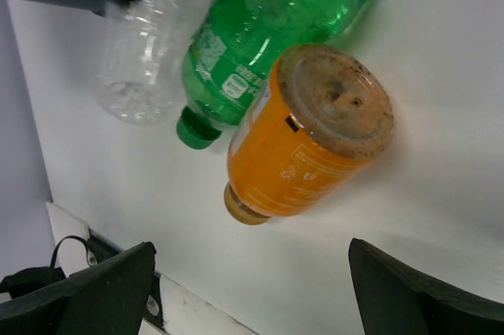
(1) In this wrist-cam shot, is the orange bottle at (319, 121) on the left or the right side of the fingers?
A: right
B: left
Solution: A
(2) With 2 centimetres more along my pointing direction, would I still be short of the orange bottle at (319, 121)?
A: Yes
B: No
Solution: A
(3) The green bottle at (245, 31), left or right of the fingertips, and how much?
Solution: left 0.3 centimetres
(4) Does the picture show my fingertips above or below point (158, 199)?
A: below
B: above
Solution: A
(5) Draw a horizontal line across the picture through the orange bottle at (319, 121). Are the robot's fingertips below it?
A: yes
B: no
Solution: A
